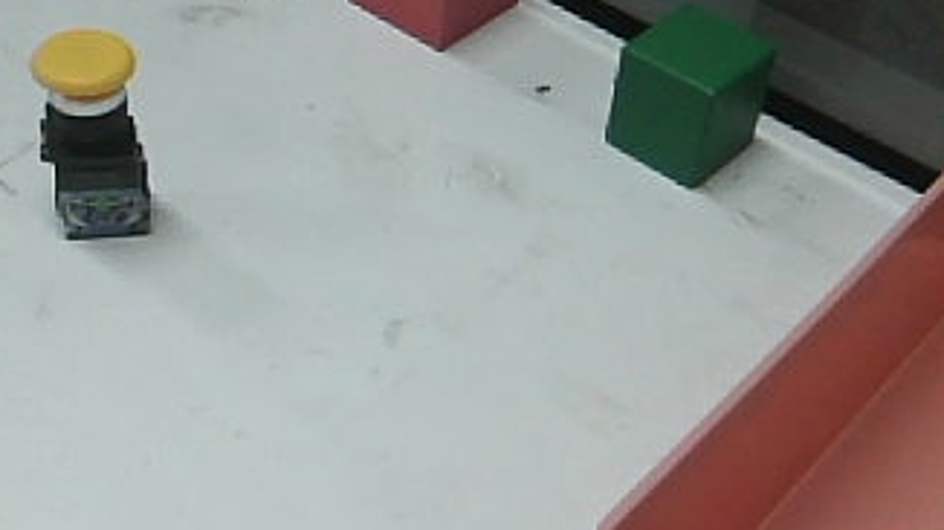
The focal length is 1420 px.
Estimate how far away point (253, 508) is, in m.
0.495
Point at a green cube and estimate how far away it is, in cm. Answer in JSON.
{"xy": [693, 76], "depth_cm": 58.7}
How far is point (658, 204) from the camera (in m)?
0.610
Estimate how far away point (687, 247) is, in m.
0.594
